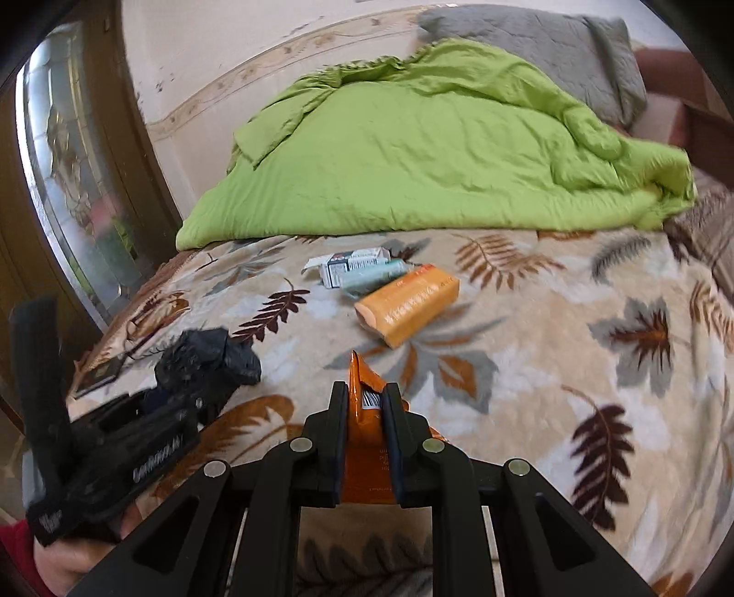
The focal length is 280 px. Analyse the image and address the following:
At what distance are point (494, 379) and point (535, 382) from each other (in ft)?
0.12

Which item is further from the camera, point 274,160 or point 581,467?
point 274,160

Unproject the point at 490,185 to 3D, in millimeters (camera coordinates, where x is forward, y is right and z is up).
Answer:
(422, 226, 232)

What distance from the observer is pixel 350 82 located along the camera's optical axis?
54.4 cm

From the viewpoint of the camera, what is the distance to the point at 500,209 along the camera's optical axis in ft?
1.29

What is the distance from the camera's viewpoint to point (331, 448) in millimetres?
77

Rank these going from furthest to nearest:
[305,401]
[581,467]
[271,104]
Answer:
[271,104]
[305,401]
[581,467]

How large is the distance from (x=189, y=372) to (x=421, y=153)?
0.52 meters

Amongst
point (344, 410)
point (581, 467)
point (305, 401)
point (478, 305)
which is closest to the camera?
point (344, 410)

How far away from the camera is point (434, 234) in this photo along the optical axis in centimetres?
42.9

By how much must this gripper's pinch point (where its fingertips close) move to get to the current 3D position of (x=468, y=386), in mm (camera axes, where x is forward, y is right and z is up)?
(81, 84, -19)

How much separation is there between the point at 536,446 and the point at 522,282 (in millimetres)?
186

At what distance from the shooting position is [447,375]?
225 mm

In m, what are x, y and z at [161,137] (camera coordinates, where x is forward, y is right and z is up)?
(0.800, -0.877, 0.785)

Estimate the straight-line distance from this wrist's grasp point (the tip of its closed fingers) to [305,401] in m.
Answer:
0.13

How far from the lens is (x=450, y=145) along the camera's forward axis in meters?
0.46

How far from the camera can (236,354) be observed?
17.0 centimetres

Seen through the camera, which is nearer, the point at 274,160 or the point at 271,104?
the point at 274,160

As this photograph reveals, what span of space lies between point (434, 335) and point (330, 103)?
60.0 centimetres

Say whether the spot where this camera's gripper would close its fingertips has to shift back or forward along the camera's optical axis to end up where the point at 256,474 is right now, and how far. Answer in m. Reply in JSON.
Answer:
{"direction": "back", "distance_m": 0.062}

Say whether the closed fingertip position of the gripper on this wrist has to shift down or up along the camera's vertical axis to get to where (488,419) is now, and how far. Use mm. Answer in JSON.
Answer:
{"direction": "down", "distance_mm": 38}

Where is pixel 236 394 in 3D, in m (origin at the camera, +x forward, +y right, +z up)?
(0.259, -0.128, -0.078)

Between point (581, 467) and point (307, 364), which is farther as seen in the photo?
point (307, 364)

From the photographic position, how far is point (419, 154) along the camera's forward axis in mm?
472

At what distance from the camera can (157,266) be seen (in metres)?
0.93

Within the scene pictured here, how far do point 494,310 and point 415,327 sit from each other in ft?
0.28

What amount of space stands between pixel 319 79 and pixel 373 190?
1.246 ft
